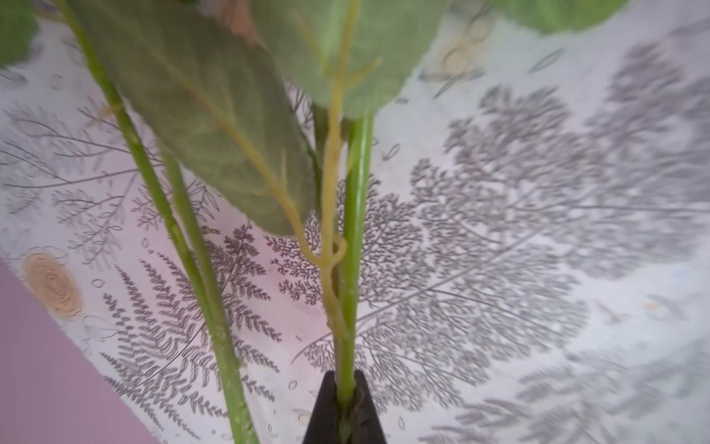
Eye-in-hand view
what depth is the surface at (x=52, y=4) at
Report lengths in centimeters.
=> 9.5 centimeters
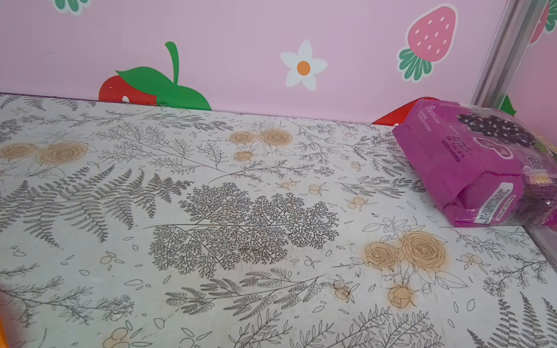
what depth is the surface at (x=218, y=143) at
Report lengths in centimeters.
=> 38.9 centimeters
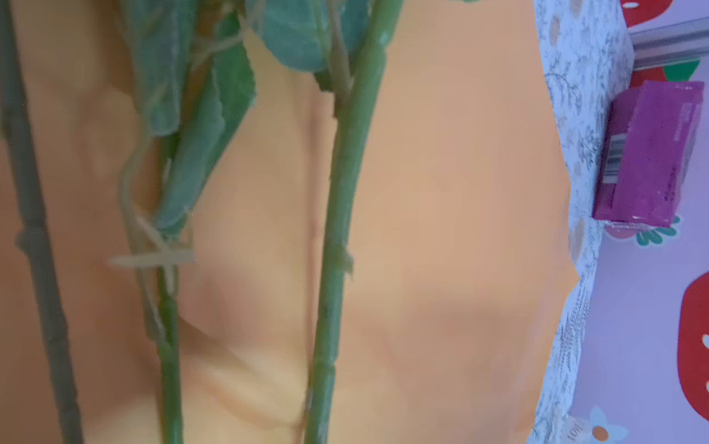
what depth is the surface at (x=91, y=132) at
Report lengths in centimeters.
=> 7.7 centimeters
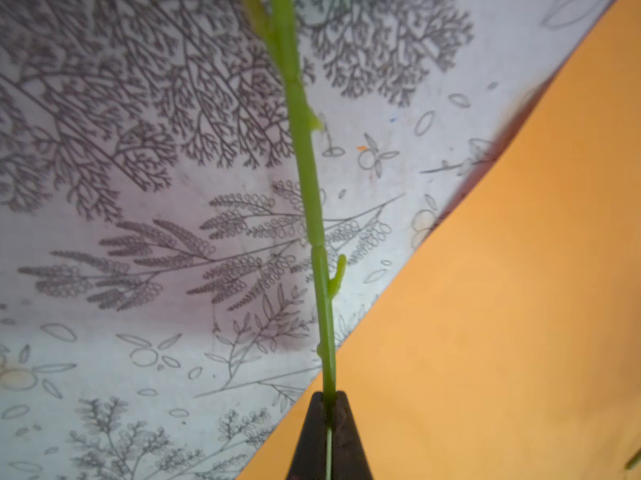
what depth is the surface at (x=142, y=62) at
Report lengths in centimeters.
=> 6.4 centimeters
